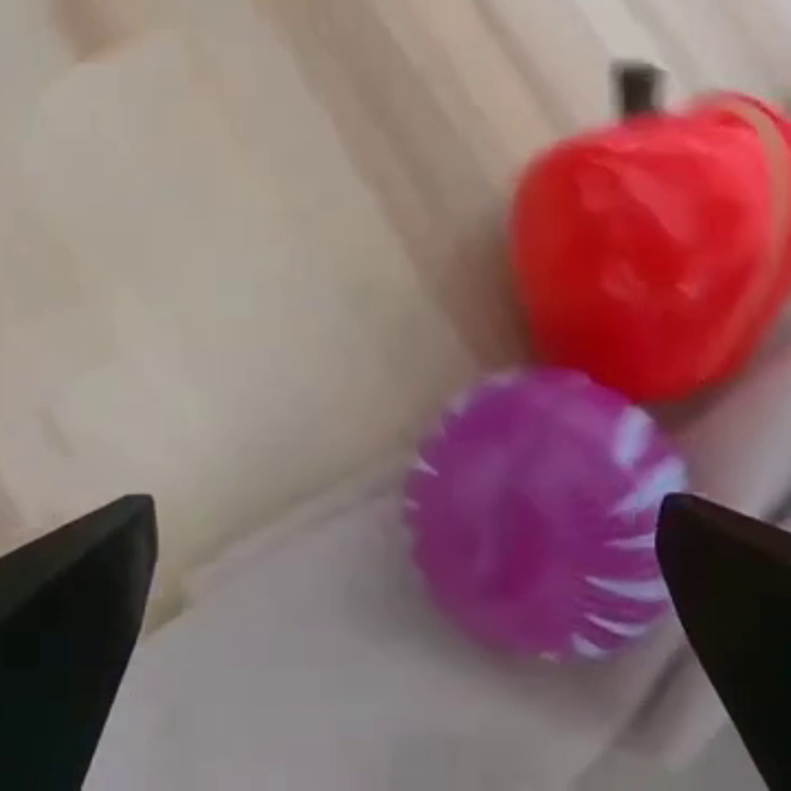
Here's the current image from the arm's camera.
If the robot turns its camera a little to the left, does the purple-magenta striped ball move toward the middle of the view?
no
Which half of the photo could you skip when looking for the purple-magenta striped ball, left or right?
left
If this photo were turned upside down, which would then appear lower in it: the purple-magenta striped ball or the red toy fruit at (664, 214)?
the red toy fruit
